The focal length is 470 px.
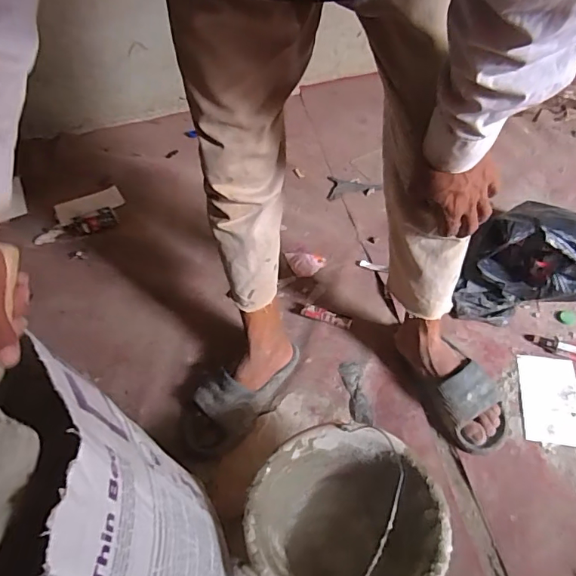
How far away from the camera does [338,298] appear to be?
108.8 centimetres

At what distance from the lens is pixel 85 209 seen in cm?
137.8

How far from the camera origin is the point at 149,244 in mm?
1332

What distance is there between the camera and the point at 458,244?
703mm

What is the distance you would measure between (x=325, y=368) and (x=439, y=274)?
0.342 meters

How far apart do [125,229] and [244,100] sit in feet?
2.909

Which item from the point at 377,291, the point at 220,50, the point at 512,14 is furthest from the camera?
the point at 377,291

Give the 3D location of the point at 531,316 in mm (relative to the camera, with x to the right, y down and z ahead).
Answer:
(525, 59, 1005)

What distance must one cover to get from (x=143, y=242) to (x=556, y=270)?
103.5 cm

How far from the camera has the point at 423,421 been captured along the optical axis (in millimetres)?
868

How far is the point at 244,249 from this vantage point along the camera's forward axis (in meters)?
0.766

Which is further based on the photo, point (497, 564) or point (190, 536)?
point (497, 564)

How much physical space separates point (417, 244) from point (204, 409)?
0.486 meters

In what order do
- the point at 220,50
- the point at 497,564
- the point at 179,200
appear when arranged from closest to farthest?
the point at 220,50 < the point at 497,564 < the point at 179,200

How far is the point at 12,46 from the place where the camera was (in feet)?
1.249

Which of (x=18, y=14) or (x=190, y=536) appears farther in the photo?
(x=190, y=536)

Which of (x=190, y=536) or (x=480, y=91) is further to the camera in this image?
(x=190, y=536)

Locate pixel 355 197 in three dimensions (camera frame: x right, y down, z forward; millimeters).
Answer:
(188, -254, 1294)

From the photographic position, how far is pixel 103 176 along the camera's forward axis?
1482mm

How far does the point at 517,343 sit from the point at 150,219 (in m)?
1.018

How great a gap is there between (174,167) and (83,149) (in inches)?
11.23

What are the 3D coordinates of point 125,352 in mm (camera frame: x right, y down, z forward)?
(-359, 141, 1081)

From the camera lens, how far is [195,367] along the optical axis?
3.264ft
